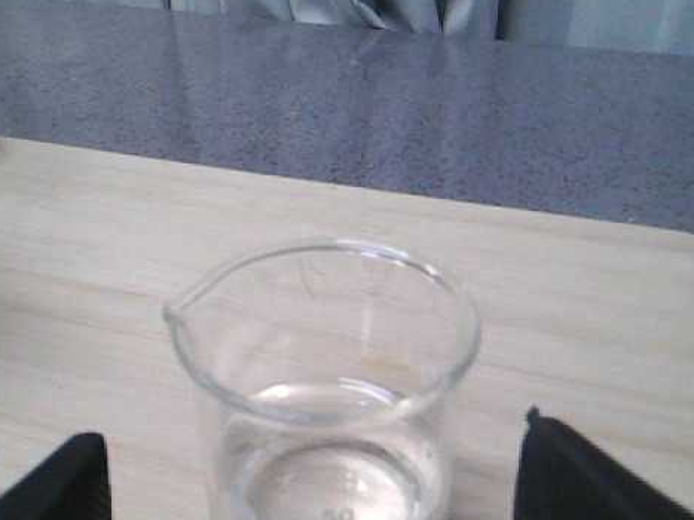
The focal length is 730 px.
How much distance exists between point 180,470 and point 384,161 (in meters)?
0.234

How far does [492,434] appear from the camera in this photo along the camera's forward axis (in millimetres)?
177

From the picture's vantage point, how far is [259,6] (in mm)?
629

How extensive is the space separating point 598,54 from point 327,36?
0.203m

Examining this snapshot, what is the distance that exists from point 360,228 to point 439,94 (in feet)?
0.722

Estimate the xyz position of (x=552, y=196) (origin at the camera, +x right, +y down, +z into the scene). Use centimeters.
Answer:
(9.3, -2.9, 33.6)

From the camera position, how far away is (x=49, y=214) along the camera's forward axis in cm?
27.3

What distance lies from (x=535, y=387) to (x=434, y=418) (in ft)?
0.100

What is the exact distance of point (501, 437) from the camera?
17.6 cm

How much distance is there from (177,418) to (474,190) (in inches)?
8.04

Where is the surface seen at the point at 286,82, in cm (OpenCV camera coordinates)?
(-4.0, -11.6, 47.9)

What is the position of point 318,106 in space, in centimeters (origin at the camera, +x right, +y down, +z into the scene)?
(-1.7, -9.2, 44.0)

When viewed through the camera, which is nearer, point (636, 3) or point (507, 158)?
point (507, 158)

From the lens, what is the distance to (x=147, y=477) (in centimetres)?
16.2

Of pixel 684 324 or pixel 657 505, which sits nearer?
pixel 657 505

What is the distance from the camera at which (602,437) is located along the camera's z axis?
0.176 m

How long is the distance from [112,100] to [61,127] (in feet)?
0.166

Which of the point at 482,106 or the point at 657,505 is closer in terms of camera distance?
the point at 657,505

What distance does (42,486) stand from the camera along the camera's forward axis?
91mm

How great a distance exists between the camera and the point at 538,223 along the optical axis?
27.2 centimetres

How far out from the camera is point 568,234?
10.44 inches

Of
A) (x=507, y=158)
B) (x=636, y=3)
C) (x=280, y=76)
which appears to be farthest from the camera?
(x=636, y=3)

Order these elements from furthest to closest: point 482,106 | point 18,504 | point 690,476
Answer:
point 482,106
point 690,476
point 18,504
